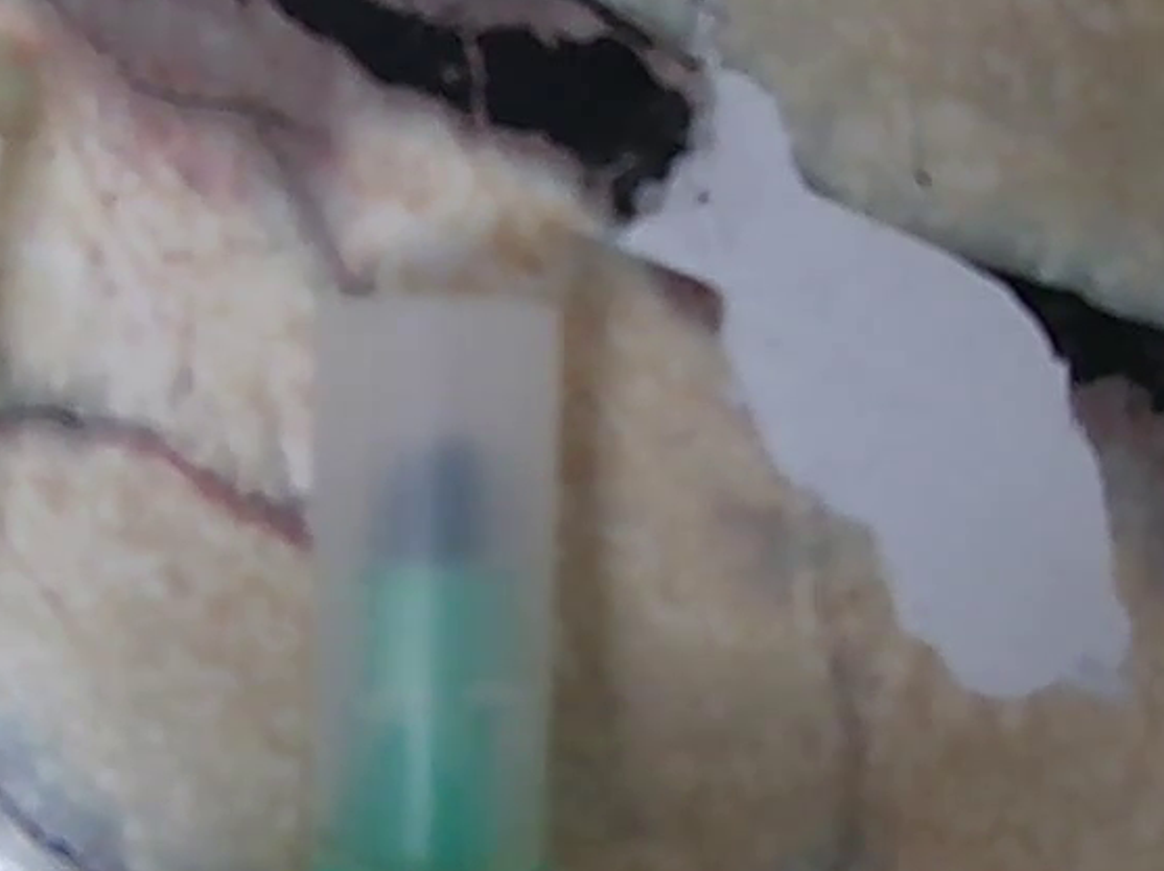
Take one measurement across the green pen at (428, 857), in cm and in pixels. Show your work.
Actual span ≈ 1.4 cm
Edges: (319, 855), (542, 861)
Span in pixels = √((542 − 319)² + (861 − 855)²) = 223 px
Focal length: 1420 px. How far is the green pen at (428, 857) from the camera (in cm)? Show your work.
Distance from the camera = focal length × actual span ÷ span in pixels = 1420 × 1.4 ÷ 223 = 8.9 cm
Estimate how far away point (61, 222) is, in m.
0.094
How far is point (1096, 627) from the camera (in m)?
0.093
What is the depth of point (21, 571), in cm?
9.4
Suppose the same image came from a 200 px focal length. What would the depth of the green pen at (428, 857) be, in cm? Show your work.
Distance from the camera = focal length × actual span ÷ span in pixels = 200 × 1.4 ÷ 223 = 1.3 cm
